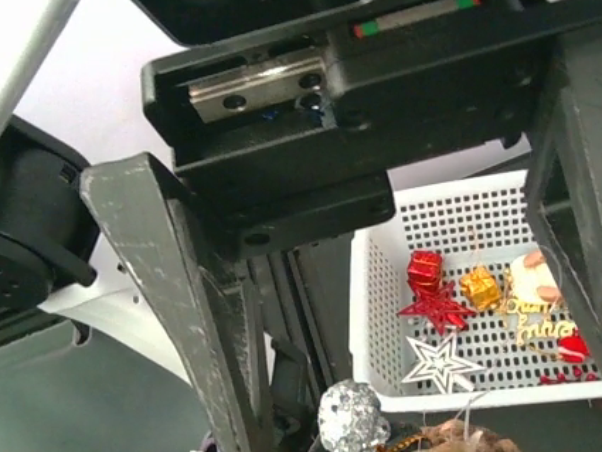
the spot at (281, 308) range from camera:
71.9 cm
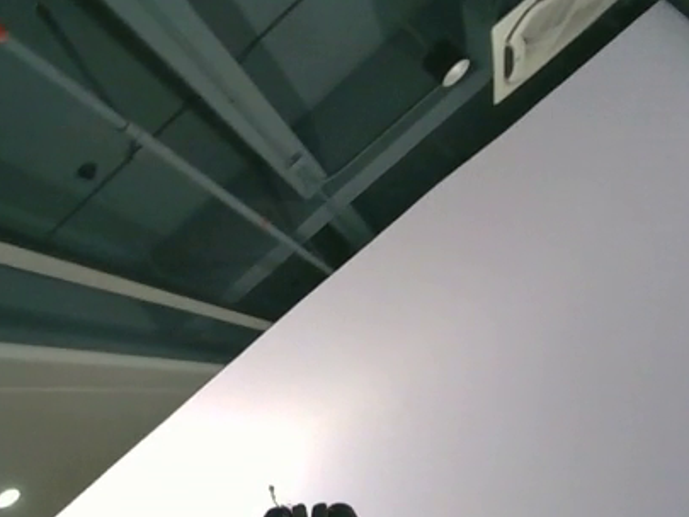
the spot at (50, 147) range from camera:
318.3 cm
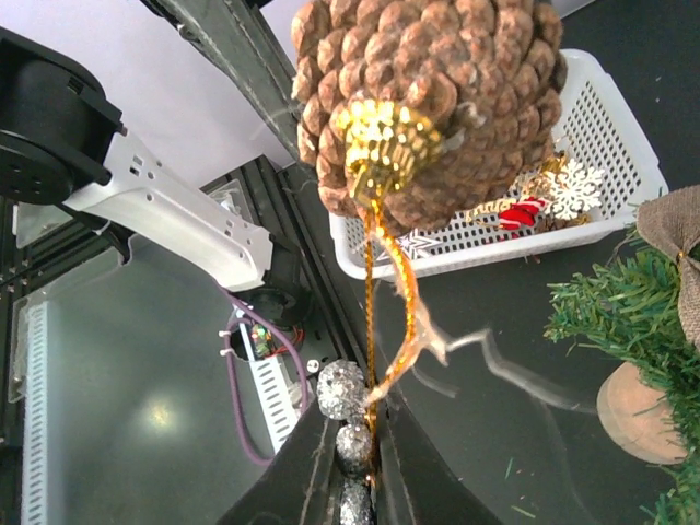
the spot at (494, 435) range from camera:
46.1 cm
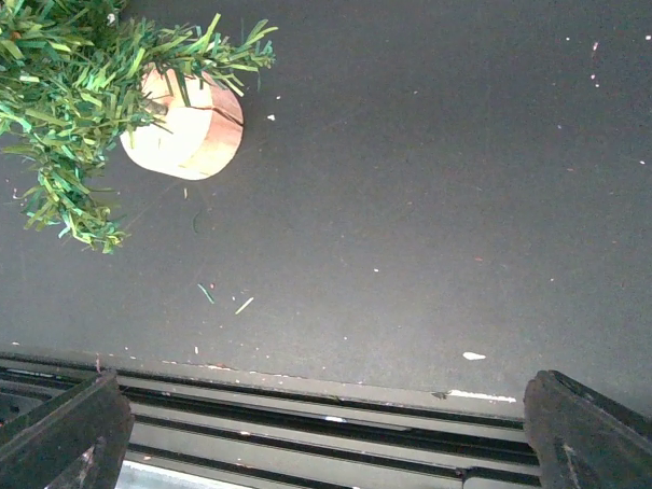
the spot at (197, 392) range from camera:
39.1 cm
